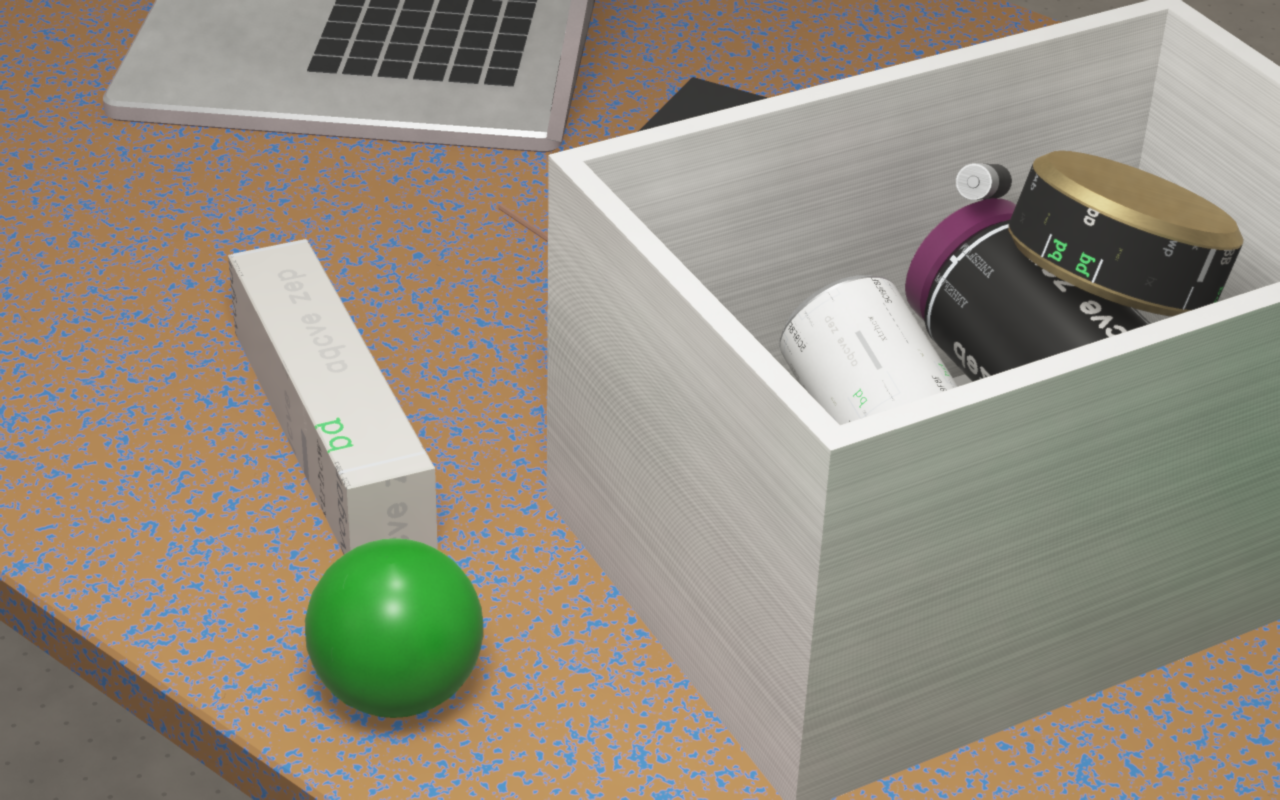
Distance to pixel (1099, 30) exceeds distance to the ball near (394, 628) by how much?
~139 mm
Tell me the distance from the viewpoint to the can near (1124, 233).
~863 mm
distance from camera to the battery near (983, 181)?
~923 mm
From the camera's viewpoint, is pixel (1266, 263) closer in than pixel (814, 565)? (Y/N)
N
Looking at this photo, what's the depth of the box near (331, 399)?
~972 mm
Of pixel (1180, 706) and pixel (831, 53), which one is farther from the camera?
pixel (831, 53)
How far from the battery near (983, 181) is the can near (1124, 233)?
~77 mm
